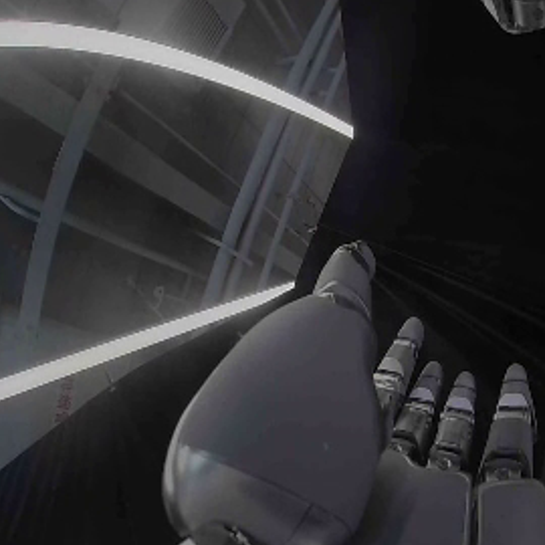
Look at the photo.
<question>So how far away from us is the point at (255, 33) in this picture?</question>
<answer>8.1 ft.</answer>
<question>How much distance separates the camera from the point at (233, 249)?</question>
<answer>8.7 ft.</answer>
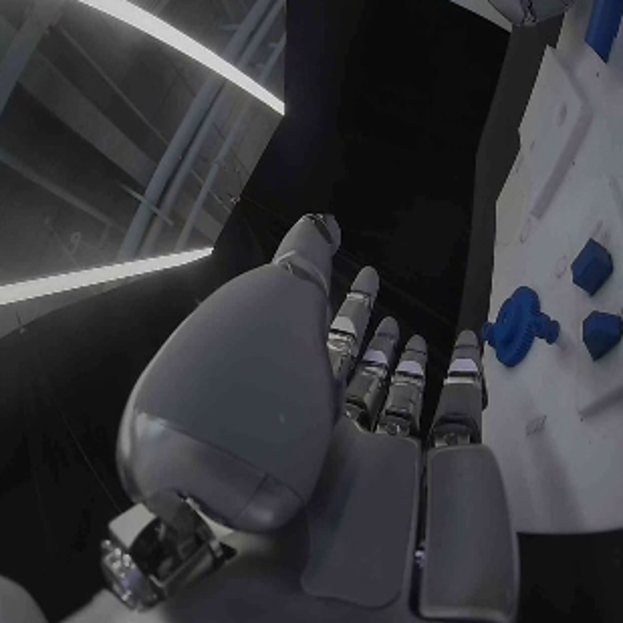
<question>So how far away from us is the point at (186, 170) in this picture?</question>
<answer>7.2 ft.</answer>
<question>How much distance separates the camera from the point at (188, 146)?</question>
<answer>7.3 ft.</answer>
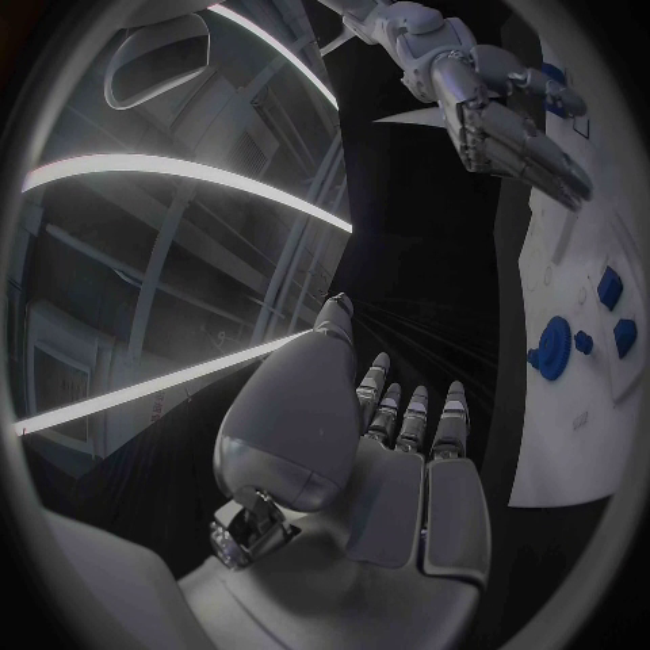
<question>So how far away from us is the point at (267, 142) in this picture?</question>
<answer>6.7 ft.</answer>
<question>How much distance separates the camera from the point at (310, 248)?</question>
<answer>8.8 ft.</answer>
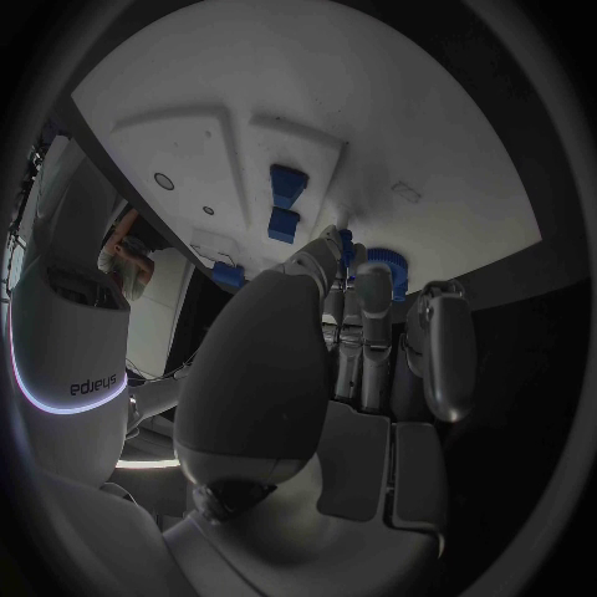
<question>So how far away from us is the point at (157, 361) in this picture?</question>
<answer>4.7 ft.</answer>
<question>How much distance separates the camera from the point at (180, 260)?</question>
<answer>5.1 ft.</answer>
